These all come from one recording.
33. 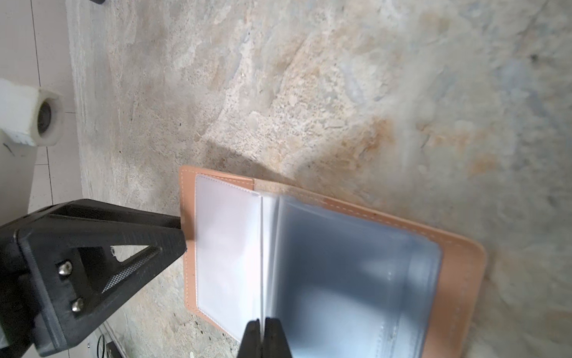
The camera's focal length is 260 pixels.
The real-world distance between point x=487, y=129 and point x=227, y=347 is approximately 0.198 m.
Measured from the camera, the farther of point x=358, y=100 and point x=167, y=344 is point x=167, y=344.
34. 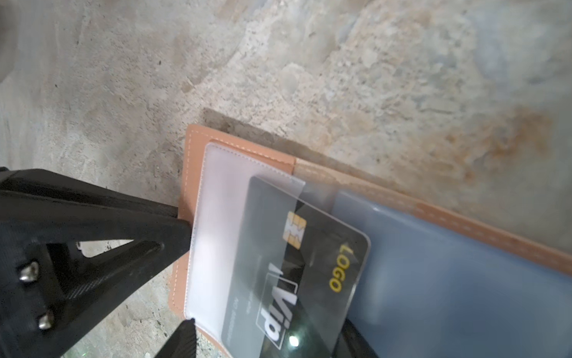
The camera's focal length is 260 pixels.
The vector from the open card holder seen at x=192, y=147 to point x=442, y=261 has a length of 0.113 m.
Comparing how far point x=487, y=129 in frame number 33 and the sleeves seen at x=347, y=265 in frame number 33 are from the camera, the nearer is point x=487, y=129 in frame number 33.
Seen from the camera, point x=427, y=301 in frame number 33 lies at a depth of 0.095 m.
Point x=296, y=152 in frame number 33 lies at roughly 0.134 m from the camera.
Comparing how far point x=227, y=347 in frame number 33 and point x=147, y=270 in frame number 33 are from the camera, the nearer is point x=147, y=270 in frame number 33.
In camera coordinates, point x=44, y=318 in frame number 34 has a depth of 0.092 m.
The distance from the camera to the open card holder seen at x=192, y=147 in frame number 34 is 0.129 m.
